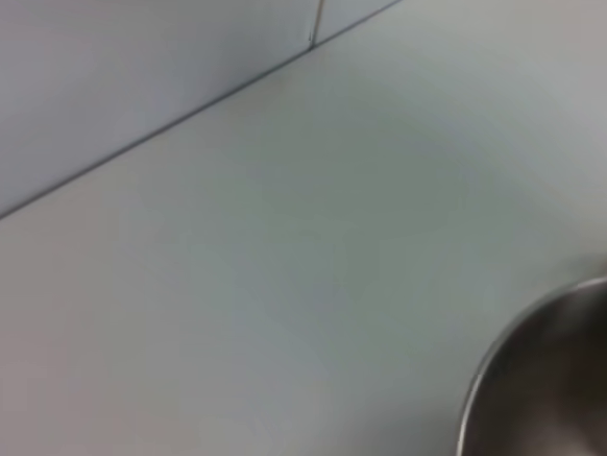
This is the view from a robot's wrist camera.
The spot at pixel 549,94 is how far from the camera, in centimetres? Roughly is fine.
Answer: The spot at pixel 549,94 sits about 47cm away.
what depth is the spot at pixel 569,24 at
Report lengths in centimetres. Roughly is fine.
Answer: Approximately 53cm.
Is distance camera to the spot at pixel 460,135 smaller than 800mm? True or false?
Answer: True
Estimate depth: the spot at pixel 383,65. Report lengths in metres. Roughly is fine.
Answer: The spot at pixel 383,65 sits about 0.46m away.
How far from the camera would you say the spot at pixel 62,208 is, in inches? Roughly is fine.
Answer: Roughly 13in.
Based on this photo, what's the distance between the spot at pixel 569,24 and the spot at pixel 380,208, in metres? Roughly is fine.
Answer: Around 0.28m, point to point.
